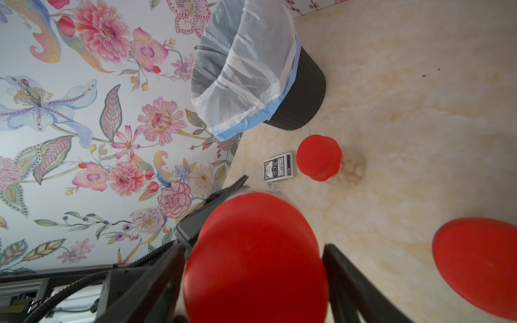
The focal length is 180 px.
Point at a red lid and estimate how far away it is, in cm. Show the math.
Position in the image: (318, 154)
Opposite edges: (296, 152), (340, 163)
Span in pixels = √((340 - 296)² + (163 - 152)²) = 45 px
Physical span ≈ 7.1 cm
Depth = focal length × physical span / span in pixels = 180 × 7.1 / 45 = 28.4 cm
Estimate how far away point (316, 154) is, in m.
0.292
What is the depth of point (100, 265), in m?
0.676
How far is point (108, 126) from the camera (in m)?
0.556
